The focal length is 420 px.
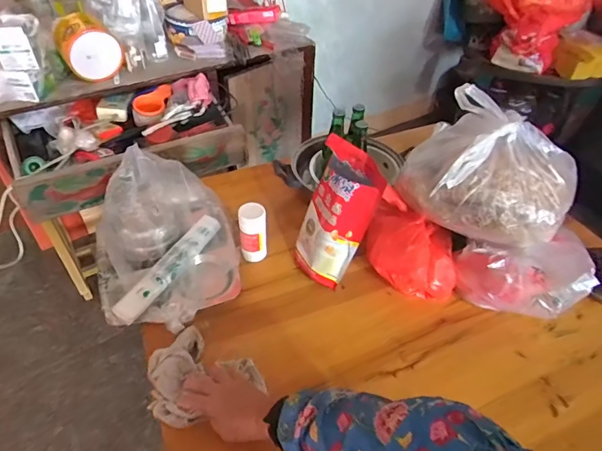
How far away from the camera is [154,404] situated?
0.627 meters

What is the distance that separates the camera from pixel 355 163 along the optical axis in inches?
30.12

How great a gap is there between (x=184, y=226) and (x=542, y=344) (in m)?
0.705

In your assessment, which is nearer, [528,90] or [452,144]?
[452,144]

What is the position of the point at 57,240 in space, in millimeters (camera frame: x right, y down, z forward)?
(-808, 49, 1376)

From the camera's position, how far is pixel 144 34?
1147mm

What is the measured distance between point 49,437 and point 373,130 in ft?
6.775

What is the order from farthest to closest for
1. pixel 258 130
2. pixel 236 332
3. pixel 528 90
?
pixel 528 90
pixel 258 130
pixel 236 332

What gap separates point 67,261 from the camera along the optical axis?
4.669 feet

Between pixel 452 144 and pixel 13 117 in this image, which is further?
pixel 13 117

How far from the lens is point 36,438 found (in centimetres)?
117.6

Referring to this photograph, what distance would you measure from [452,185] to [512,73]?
1703 mm

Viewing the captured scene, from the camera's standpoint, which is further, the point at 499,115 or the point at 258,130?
the point at 258,130

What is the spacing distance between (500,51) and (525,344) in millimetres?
1693

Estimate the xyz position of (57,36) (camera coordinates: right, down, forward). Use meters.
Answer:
(-0.609, -0.471, 1.038)

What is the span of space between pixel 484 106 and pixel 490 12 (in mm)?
1548

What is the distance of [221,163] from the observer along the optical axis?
1.191 meters

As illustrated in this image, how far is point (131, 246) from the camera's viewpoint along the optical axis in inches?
31.05

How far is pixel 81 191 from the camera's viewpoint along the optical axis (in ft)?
3.231

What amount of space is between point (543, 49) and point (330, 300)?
5.966 ft

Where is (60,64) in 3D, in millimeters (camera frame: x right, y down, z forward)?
(-626, -418, 1079)

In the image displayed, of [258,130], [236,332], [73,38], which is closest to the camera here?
[236,332]

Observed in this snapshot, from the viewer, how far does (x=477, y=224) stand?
69.5 cm
